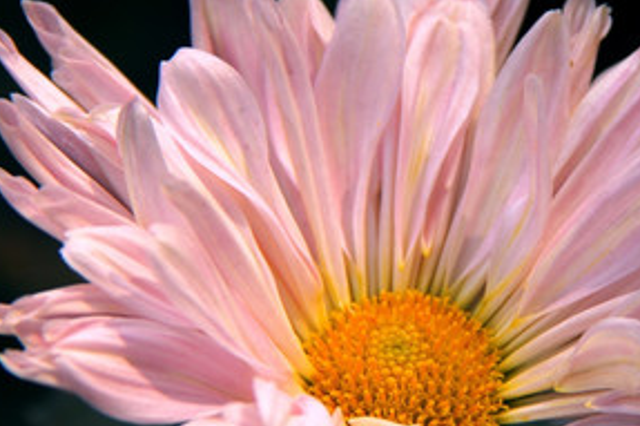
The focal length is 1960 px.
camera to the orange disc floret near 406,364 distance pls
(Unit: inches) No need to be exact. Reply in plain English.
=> I'd say 6 inches.
